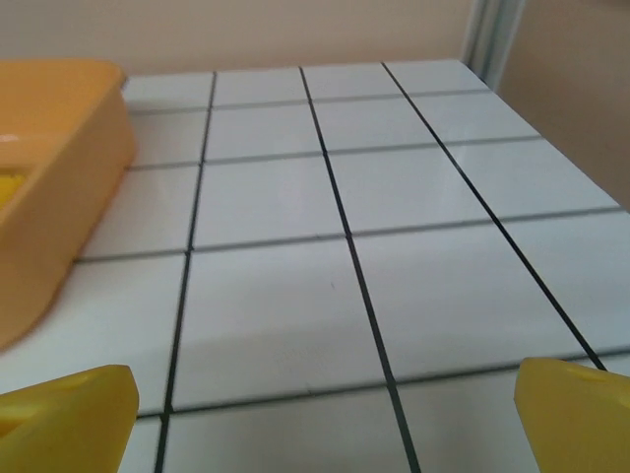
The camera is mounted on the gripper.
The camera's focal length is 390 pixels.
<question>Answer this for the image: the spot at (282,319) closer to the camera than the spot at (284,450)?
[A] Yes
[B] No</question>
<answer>[B] No</answer>
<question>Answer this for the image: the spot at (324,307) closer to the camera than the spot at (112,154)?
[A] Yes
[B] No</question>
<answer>[A] Yes</answer>
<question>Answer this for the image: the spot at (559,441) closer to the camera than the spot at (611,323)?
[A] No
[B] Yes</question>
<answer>[B] Yes</answer>
